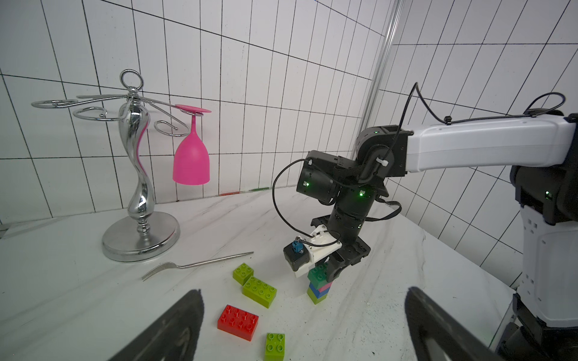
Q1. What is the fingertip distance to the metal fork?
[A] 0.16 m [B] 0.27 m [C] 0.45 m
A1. C

